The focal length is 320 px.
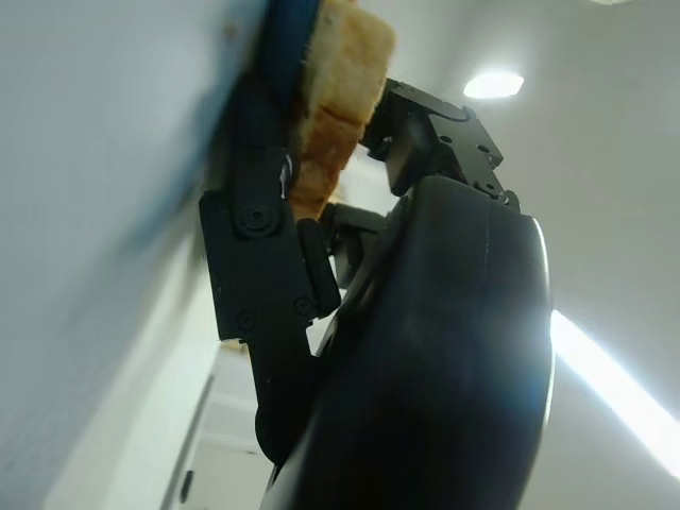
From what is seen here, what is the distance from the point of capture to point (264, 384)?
7.1 cm

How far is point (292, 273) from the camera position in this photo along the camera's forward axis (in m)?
0.08
